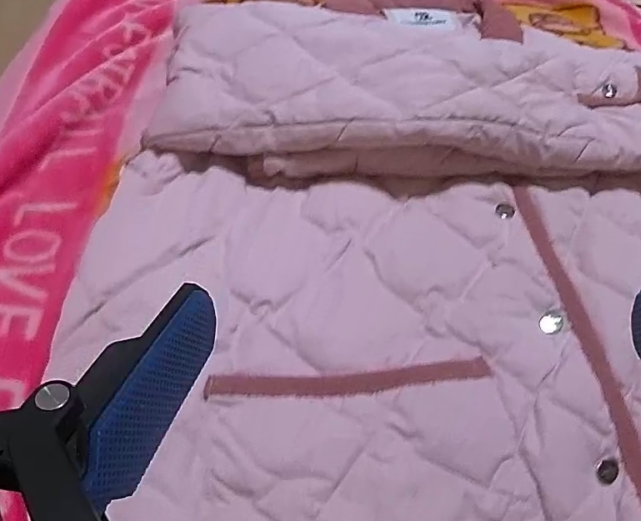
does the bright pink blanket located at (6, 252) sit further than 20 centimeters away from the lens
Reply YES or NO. YES
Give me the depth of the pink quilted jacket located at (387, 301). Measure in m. It's about 0.289 meters away.
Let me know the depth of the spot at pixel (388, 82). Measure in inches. It's about 14.1 inches away.
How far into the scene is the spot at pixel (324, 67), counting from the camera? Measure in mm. 375 millimeters from the camera.
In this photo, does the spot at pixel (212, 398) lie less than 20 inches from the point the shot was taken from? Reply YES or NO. YES
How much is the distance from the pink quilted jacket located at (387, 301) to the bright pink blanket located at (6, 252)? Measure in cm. It comes to 26.5 centimeters.
